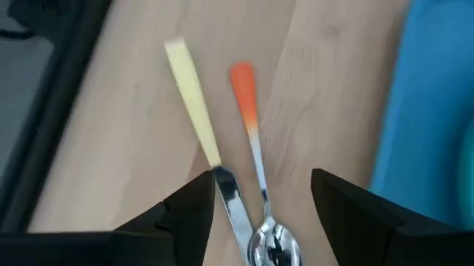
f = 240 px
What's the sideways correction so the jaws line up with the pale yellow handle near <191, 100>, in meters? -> Left: 0.050 m.
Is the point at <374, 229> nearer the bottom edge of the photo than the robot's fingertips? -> Yes.
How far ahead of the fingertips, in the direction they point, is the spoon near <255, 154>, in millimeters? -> ~87 mm.
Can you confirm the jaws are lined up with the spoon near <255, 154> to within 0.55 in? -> No.
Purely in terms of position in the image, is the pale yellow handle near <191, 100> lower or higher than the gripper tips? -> Higher.
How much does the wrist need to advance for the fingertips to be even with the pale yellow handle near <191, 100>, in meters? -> ~0.101 m.
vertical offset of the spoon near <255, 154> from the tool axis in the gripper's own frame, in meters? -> Down: 0.028 m.
